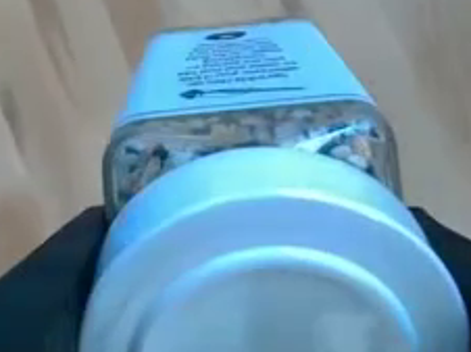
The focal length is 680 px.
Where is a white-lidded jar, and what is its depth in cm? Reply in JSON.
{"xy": [276, 330], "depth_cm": 7.3}
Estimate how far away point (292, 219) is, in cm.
7.1
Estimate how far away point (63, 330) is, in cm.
6.9
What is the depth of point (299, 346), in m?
0.07
